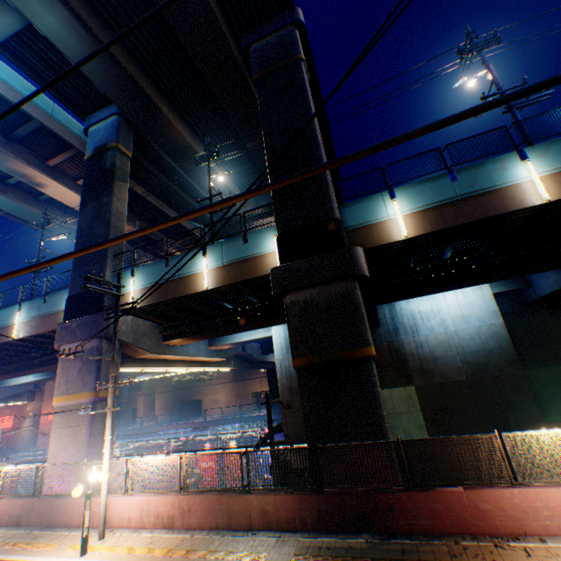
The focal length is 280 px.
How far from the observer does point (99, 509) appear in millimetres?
10781

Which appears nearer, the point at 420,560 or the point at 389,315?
the point at 420,560

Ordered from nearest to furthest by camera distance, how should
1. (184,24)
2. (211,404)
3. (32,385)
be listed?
(184,24)
(32,385)
(211,404)

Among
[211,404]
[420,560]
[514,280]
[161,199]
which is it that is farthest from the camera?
[211,404]

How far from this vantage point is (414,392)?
706 inches

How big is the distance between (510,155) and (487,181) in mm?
1418

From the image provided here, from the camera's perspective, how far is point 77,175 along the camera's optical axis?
2620cm

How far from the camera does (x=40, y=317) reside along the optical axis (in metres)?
18.7

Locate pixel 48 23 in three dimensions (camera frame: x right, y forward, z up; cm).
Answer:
(-1271, 1538, 1411)

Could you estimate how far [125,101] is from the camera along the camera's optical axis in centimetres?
1989

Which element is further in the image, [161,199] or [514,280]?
[161,199]

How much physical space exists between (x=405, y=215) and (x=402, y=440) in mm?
8832

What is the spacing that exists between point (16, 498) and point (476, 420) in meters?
23.5

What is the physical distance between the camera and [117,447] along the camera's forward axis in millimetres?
24625

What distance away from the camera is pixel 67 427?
14.5m

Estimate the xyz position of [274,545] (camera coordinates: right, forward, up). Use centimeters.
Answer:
(-16, 788, -745)

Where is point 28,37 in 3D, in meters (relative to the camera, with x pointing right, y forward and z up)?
(-15.47, 17.22, 14.93)

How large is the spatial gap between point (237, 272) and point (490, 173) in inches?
471

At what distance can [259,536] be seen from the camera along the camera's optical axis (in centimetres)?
845

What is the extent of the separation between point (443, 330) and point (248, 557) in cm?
1635

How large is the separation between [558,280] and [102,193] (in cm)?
2787

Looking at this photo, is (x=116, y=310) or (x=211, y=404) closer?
(x=116, y=310)

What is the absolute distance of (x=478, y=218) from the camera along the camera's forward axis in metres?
11.3
